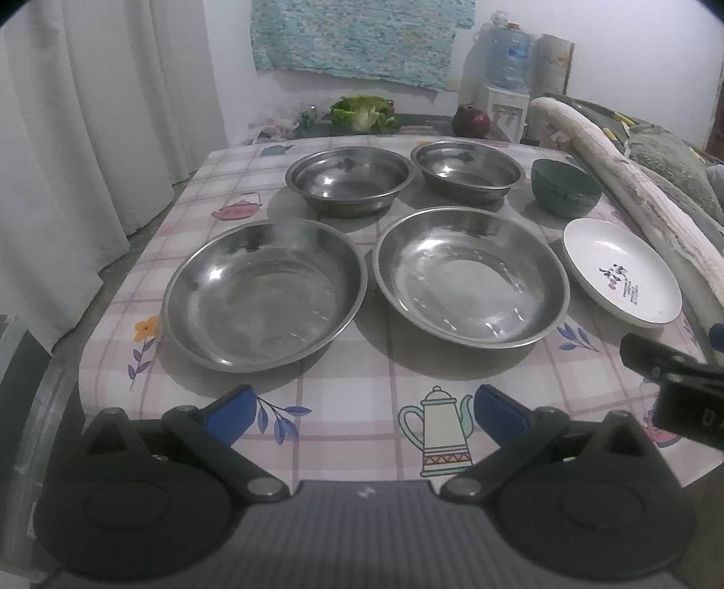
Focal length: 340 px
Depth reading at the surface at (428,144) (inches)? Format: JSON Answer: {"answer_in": 18.8}
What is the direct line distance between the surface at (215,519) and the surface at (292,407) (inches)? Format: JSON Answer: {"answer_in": 8.2}
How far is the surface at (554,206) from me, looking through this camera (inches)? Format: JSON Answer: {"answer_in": 16.1}
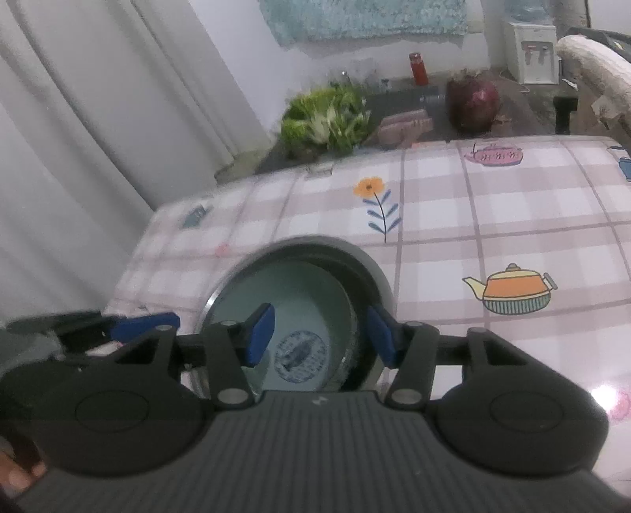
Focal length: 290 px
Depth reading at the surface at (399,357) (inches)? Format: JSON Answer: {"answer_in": 3.4}
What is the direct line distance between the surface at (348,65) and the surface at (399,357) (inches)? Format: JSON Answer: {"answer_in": 78.3}
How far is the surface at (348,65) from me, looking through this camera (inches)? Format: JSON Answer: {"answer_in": 66.1}
